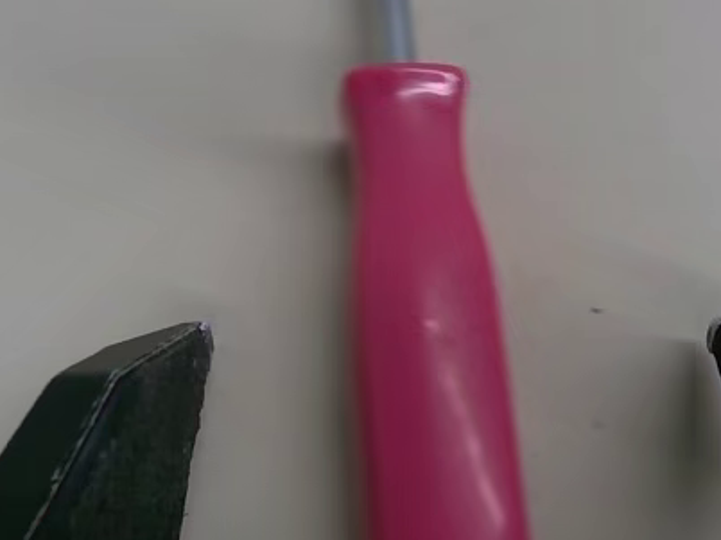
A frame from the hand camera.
Give me the range from the camera to the surface at x=655, y=494. (in mm) 92mm
What's the depth of the surface at x=72, y=435 in this frame? (in mm) 65mm
Let me check the distance from the surface at x=72, y=435 to the surface at x=612, y=311. (in mm) 75mm
